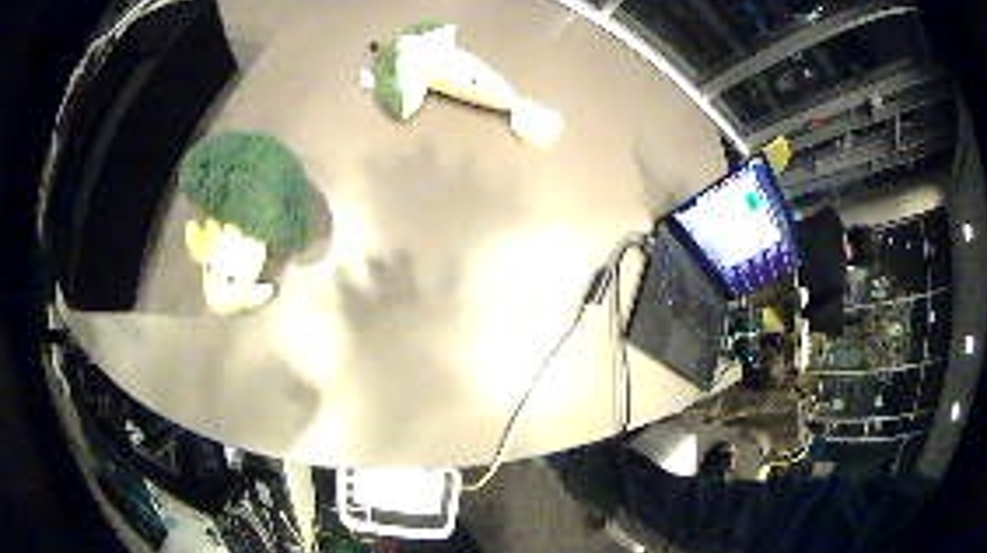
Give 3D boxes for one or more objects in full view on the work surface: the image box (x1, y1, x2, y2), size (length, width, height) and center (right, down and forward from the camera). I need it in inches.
1. green and white plush toy: [364, 21, 564, 147], [10.6, 6.5, 2.3], [-1.2, -9.2, 11.9] in

